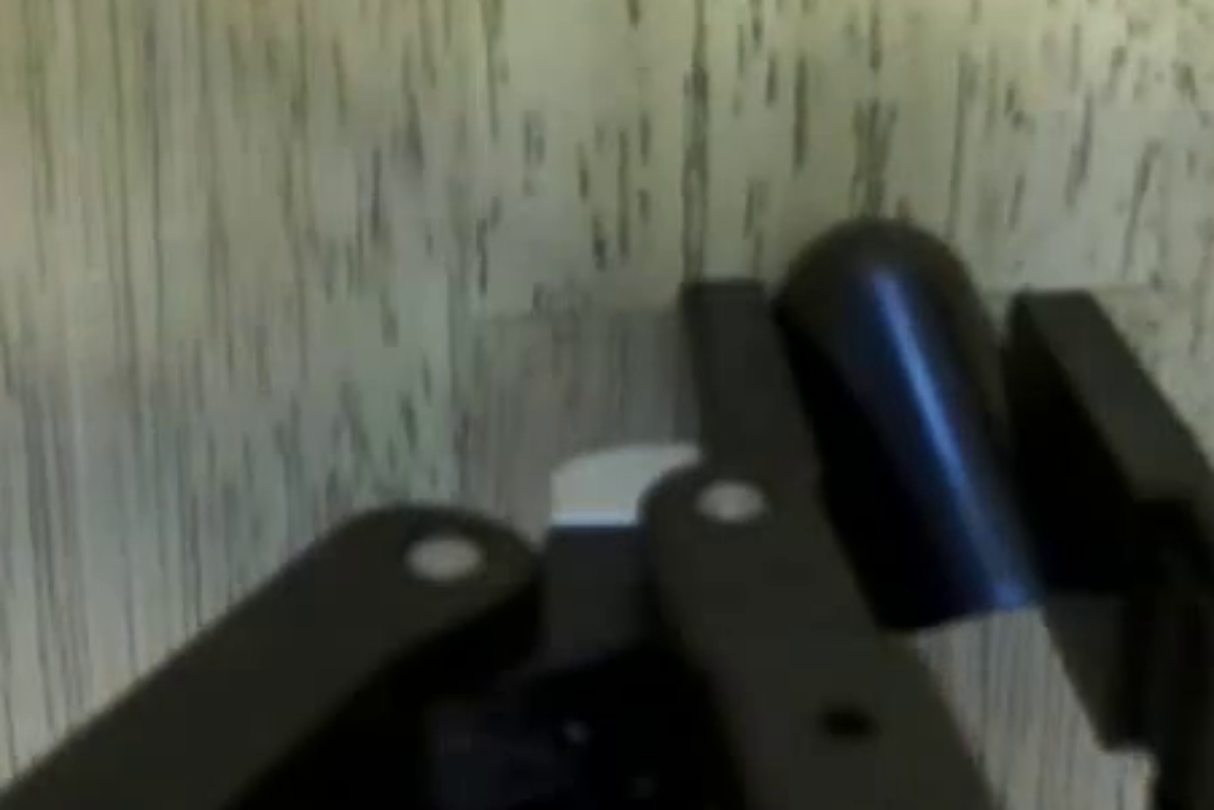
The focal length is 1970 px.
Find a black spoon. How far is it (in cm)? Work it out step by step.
Location: (921, 448)
Opposite edges: (856, 224), (968, 617)
Apparent span = sqrt((968 - 856)^2 + (617 - 224)^2) = 409 px
Real span: about 3.3 cm
Distance = focal length * real span / apparent span = 1970 * 3.3 / 409 = 15.9 cm
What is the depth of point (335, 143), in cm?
16.7
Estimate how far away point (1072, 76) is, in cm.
17.3
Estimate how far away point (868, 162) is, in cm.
17.3
